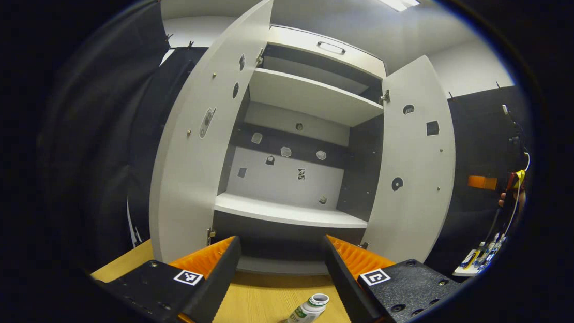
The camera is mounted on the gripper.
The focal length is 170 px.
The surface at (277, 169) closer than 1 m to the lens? Yep.
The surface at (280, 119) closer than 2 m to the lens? Yep.
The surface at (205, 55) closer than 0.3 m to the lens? Yep.
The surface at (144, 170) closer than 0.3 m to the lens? Nope.
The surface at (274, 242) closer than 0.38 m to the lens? Nope.
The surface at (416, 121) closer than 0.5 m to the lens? Yep.
